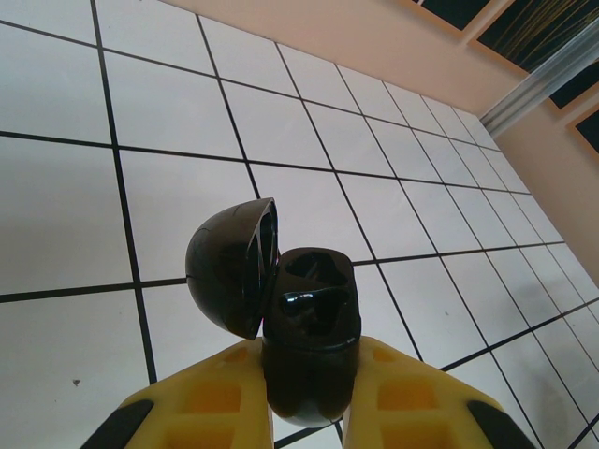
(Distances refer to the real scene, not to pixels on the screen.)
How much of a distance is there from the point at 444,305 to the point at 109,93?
33.2 centimetres

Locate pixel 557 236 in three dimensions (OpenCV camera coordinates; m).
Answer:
(0.443, 0.016, 0.625)

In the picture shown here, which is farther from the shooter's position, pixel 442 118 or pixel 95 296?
pixel 442 118

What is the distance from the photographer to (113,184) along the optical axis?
0.749 ft

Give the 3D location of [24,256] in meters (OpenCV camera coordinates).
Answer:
(-0.135, 0.015, 0.181)

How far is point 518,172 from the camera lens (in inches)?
29.29

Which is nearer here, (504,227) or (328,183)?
(328,183)

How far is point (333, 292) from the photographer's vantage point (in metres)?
0.08

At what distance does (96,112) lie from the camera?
0.821ft

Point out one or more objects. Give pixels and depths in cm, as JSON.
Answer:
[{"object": "black charging case", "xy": [310, 324], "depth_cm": 7.9}, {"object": "lid", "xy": [227, 264], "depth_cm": 7.0}]

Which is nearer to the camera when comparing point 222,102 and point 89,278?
point 89,278

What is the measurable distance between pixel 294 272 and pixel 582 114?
80.2 centimetres

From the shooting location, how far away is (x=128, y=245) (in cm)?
21.3

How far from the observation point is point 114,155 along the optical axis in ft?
0.79

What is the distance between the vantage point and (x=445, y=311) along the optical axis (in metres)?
0.34

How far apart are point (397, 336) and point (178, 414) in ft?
0.84

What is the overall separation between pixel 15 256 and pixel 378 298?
0.794 feet

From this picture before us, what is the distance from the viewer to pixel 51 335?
0.17 metres
